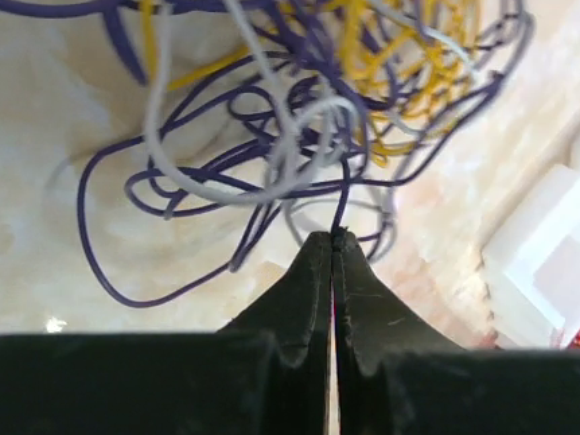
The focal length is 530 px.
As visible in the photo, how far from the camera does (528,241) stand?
0.38 metres

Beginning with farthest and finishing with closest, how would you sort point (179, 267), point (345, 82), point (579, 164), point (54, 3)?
point (579, 164) > point (179, 267) > point (345, 82) > point (54, 3)

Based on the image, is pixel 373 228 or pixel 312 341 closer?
pixel 312 341

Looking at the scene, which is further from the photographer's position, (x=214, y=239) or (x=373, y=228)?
(x=373, y=228)

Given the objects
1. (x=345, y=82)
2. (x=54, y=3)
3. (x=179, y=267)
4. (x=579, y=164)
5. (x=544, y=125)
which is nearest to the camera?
(x=54, y=3)

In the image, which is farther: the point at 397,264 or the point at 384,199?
the point at 397,264

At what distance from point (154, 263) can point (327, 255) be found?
0.255 feet

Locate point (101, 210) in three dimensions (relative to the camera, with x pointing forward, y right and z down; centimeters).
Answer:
(15.2, -5.3, -0.2)

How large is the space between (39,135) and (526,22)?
0.767 ft

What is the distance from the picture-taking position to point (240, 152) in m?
0.17

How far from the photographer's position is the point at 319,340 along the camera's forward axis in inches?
3.06

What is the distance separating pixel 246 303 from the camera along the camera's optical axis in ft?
0.75

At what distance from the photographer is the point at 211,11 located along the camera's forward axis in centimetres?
12.9

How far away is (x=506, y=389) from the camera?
32 mm

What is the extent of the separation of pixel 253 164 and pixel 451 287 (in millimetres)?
284

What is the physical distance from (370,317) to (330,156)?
6.6 centimetres

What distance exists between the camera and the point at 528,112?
1.052ft

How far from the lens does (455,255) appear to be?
37.9 centimetres

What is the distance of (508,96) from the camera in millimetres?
289

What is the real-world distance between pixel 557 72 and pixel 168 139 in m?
0.28

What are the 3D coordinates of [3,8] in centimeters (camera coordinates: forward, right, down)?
(10.6, -5.7, -4.2)

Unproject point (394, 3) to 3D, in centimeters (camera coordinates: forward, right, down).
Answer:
(16.1, 3.4, -6.8)

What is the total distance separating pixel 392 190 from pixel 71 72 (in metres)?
0.17
